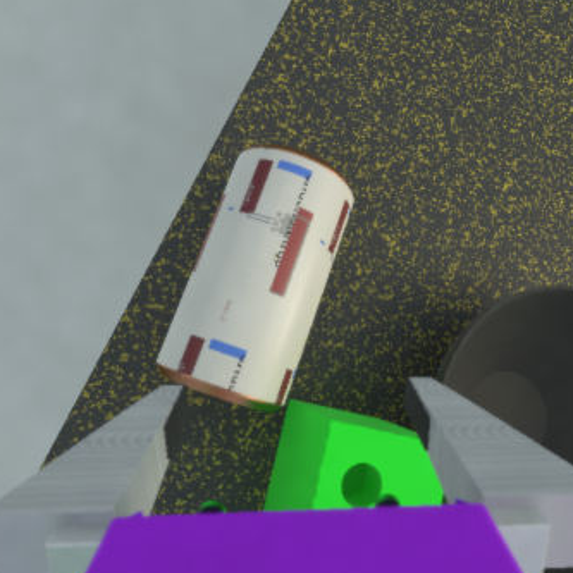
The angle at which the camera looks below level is 76°.
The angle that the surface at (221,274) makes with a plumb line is 52°.
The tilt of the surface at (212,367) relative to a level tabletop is 16°.
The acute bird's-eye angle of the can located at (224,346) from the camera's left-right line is 70°.
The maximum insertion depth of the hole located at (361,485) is 0.018 metres.
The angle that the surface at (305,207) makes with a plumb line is 81°.
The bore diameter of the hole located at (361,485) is 0.019 metres.
